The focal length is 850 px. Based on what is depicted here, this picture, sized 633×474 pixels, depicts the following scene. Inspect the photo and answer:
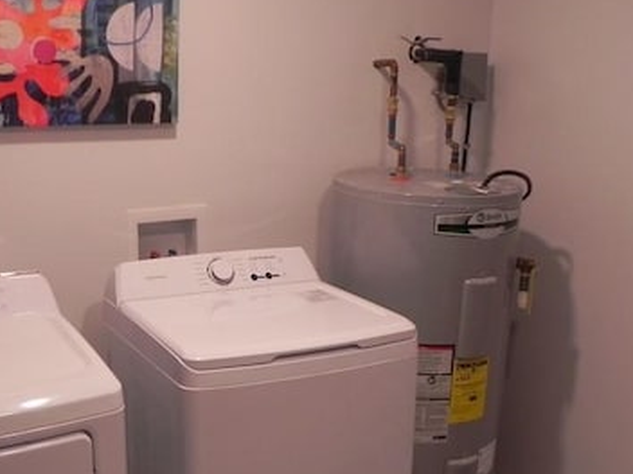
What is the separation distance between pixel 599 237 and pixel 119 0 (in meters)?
1.41

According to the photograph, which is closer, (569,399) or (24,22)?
(24,22)

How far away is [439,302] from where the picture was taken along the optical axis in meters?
2.12

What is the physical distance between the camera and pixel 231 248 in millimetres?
2343

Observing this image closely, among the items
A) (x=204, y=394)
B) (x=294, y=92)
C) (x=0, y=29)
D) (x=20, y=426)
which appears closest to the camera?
(x=20, y=426)

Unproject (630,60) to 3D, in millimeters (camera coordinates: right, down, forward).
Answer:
(797, -449, 2286)

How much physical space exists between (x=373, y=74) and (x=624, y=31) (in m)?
0.66

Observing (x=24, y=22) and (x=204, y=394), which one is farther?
(x=24, y=22)

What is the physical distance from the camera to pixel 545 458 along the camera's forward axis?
260 cm

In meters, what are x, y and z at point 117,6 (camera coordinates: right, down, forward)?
(-0.48, -0.55, 2.04)

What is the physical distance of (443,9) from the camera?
2595 mm

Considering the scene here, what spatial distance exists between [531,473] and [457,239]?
3.19 ft

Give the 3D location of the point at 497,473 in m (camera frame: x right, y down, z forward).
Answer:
(0.59, 0.77, 2.79)

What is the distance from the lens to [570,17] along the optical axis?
95.9 inches

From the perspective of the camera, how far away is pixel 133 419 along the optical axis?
1836 millimetres

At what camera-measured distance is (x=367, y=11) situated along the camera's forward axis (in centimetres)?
247

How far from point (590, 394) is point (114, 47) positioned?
1.60 m

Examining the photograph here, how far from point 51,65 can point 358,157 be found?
3.08 ft

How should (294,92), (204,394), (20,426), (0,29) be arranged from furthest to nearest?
(294,92)
(0,29)
(204,394)
(20,426)

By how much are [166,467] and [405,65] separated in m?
1.43

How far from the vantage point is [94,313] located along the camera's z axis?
2.16 meters

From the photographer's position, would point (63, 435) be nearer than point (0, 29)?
Yes

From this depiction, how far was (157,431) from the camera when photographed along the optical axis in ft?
5.59
